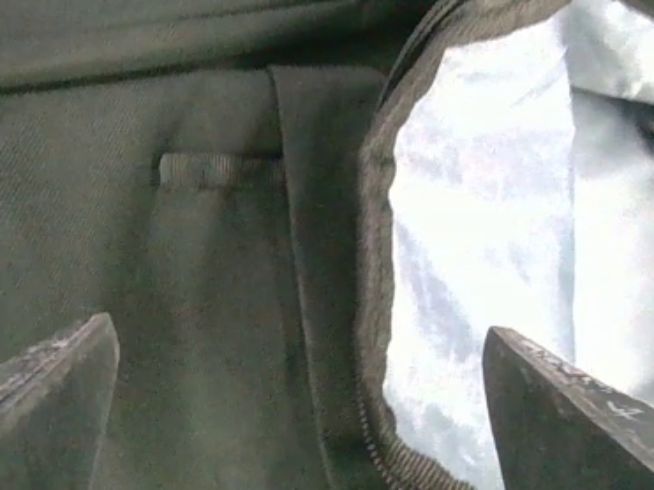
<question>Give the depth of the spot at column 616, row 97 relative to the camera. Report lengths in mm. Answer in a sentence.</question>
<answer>The camera sees the spot at column 616, row 97 at a depth of 329 mm.</answer>
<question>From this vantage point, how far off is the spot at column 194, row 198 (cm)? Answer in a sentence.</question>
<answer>From where the picture was taken, the spot at column 194, row 198 is about 24 cm away.</answer>
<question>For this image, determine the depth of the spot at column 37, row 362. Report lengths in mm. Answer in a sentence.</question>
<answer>Measured from the camera, the spot at column 37, row 362 is 116 mm away.</answer>
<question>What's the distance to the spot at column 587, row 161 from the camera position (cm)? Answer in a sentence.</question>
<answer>From where the picture was taken, the spot at column 587, row 161 is about 32 cm away.</answer>
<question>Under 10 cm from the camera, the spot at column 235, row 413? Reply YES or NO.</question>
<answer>NO</answer>
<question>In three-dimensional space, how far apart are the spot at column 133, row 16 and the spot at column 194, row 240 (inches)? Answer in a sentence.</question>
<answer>Measured point to point, the spot at column 133, row 16 and the spot at column 194, row 240 are 3 in apart.</answer>
